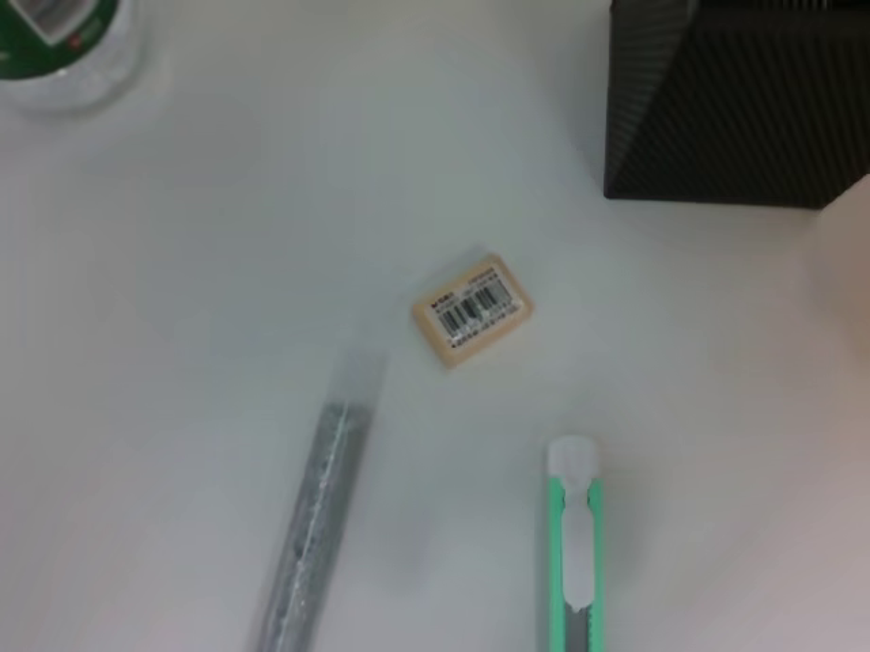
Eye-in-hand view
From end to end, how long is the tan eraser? approximately 3.2 centimetres
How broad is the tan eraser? approximately 2.2 centimetres
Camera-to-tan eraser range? approximately 24.8 centimetres
